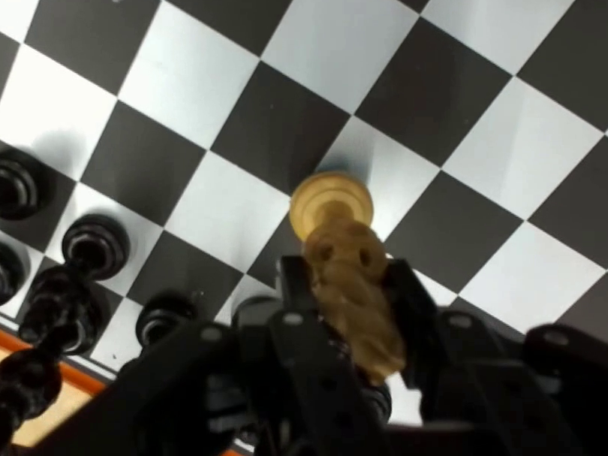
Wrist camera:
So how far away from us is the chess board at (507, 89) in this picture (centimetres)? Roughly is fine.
19 cm.

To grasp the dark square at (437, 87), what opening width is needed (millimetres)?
38 mm.

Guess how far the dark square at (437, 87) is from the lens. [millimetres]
193 mm.

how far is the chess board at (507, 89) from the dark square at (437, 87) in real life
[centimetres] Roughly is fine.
2 cm.

